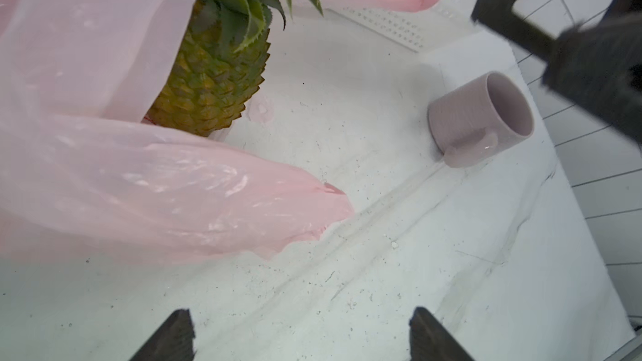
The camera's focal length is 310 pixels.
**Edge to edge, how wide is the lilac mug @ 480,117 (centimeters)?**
Around 9.0 cm, I'd say.

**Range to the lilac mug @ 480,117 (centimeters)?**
37.1 cm or so.

